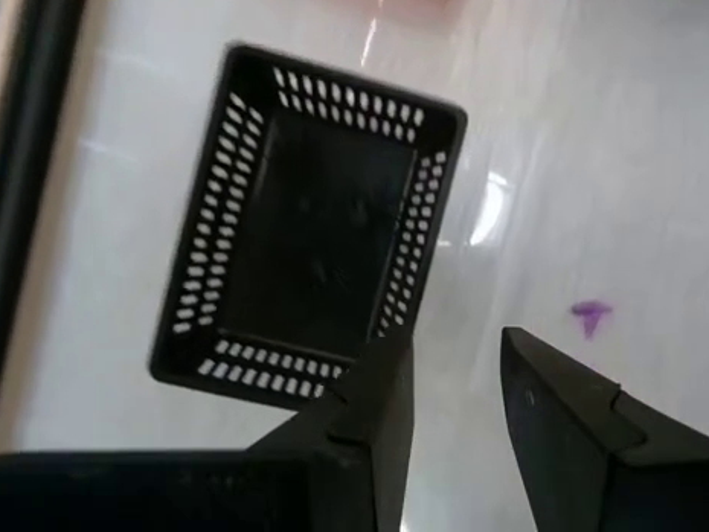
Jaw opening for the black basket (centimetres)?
around 11.1 cm
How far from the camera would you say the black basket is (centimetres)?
around 27.1 cm
